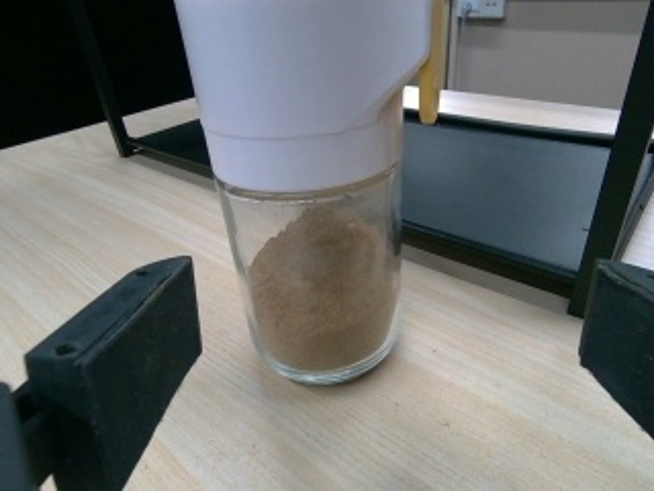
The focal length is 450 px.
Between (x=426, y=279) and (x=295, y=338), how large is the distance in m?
0.099

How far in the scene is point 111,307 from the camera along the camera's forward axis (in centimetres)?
7.4

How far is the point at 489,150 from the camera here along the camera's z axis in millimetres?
358

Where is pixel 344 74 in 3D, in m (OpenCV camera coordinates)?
(0.005, -0.047, 0.121)

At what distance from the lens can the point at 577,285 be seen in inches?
7.78

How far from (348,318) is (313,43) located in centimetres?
9.5

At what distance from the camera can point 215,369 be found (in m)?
0.205

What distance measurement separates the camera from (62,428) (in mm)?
64

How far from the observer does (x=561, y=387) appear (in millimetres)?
174

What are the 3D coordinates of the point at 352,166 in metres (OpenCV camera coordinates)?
(0.008, -0.024, 0.137)

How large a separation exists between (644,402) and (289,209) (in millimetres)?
103

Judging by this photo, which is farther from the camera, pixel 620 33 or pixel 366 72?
pixel 620 33

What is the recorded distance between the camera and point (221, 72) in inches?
4.90

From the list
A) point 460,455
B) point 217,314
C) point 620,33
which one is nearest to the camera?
point 460,455

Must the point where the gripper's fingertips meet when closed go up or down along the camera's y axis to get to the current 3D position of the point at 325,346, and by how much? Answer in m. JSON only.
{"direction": "down", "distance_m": 0.032}

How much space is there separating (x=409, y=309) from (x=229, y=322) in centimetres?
9.2

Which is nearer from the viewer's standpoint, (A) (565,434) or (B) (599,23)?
(A) (565,434)

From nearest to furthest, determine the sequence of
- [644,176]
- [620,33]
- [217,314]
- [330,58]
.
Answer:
[330,58], [217,314], [644,176], [620,33]

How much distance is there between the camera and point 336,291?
15.9 cm

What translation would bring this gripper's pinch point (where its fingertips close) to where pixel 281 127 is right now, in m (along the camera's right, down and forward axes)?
(-0.027, -0.040, 0.016)

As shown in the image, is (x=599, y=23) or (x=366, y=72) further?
(x=599, y=23)

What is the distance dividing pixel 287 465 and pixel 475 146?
296 mm

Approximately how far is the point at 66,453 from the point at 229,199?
99mm

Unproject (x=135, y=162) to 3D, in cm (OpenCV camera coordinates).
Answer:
(-18.8, -8.2, 44.5)

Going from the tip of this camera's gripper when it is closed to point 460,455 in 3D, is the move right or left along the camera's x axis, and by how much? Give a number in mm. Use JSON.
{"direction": "right", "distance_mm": 34}

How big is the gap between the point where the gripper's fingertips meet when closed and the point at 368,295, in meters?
0.055

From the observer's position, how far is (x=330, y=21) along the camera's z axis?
11.3 centimetres
